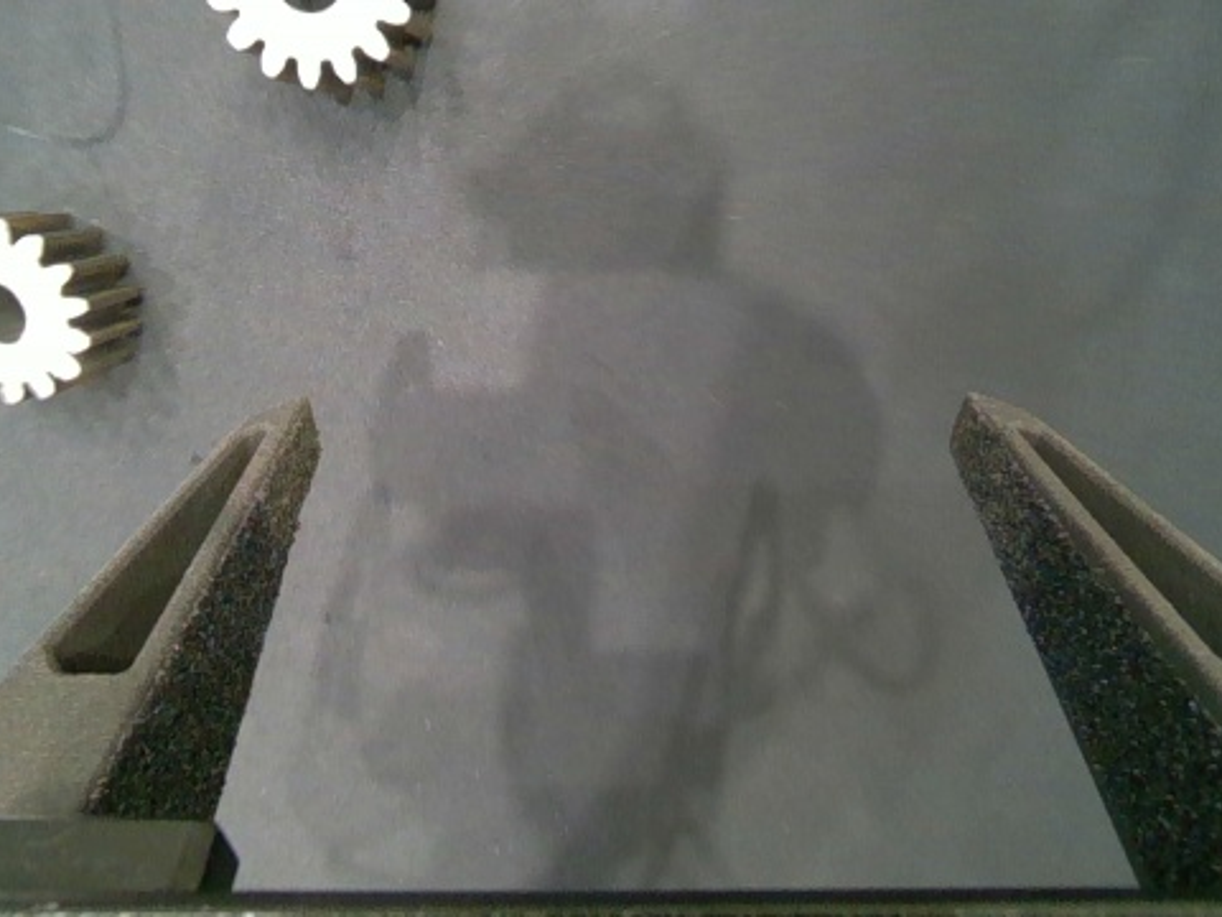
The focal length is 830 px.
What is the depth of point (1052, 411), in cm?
21.1
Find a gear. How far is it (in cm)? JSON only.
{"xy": [24, 304], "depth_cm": 20.1}
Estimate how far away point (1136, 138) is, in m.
0.19
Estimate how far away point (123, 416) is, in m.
0.22
